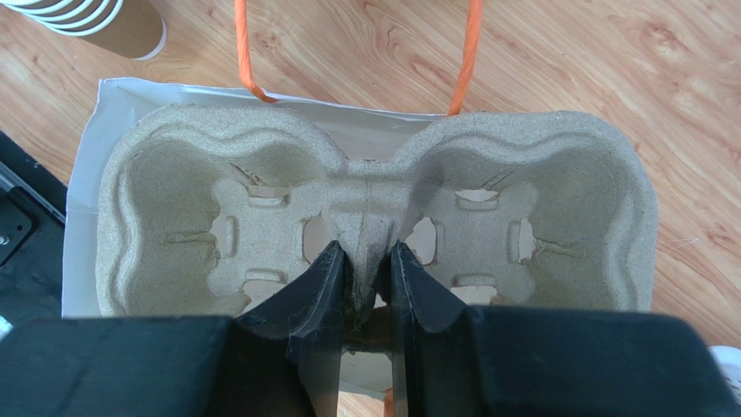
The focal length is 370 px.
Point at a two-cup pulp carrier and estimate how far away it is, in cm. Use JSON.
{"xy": [174, 199], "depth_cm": 16.0}
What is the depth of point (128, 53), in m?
0.400
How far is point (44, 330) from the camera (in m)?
0.034
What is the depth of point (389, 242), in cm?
13.1
